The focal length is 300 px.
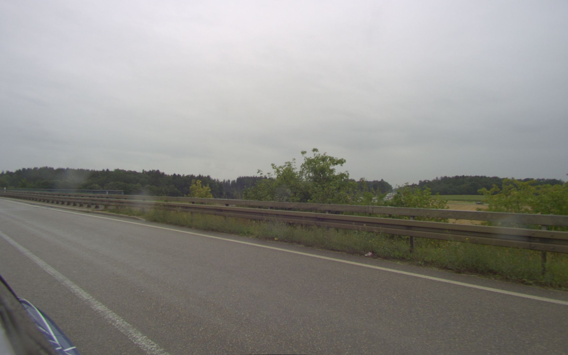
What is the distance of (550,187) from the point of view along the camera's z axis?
810cm

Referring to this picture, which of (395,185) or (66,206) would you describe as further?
(66,206)

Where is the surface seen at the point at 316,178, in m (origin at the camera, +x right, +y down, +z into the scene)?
(1.62, 0.08, 12.88)

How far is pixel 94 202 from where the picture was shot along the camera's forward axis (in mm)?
17155

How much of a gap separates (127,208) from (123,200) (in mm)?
1689

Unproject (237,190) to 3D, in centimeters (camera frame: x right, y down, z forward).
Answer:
(-208, 69, 1450)

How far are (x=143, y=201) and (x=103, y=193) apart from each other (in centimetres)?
728

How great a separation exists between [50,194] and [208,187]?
45.3 ft

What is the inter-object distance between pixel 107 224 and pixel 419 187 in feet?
35.5

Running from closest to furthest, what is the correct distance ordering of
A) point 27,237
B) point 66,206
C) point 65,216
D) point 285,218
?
point 285,218, point 27,237, point 65,216, point 66,206

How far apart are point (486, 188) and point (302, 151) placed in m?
6.90

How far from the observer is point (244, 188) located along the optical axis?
14.0 metres

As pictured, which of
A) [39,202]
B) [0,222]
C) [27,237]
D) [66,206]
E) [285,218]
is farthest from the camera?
[39,202]

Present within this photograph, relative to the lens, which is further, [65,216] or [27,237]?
[65,216]

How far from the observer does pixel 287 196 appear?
43.8ft

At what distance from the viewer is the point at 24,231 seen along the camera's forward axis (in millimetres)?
9593

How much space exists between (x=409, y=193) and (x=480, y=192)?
1966 mm

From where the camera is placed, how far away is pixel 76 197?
1994 cm

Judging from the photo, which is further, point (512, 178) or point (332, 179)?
point (332, 179)

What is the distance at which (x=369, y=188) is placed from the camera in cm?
994

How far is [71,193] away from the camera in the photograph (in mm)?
23099

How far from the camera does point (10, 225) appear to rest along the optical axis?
36.2ft

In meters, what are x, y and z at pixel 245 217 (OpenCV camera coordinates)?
(-1.02, 1.19, 8.77)
